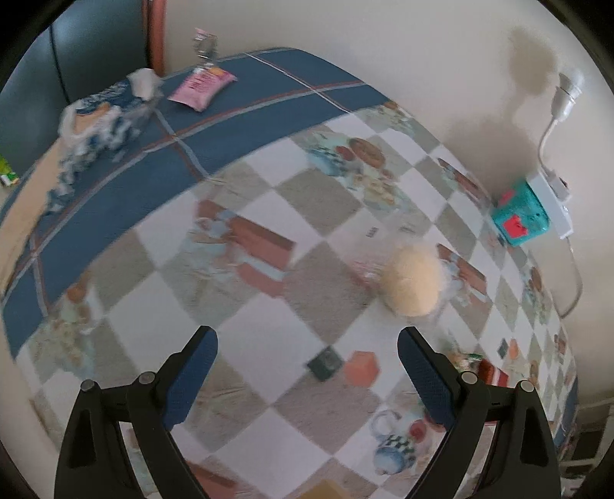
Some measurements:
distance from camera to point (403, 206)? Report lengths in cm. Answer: 24 cm
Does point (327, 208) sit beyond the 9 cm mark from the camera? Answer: Yes
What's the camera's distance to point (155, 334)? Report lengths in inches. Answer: 6 in
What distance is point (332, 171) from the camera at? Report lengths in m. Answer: 0.23 m
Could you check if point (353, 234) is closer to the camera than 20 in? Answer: Yes
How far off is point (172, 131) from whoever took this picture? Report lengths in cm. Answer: 21 cm
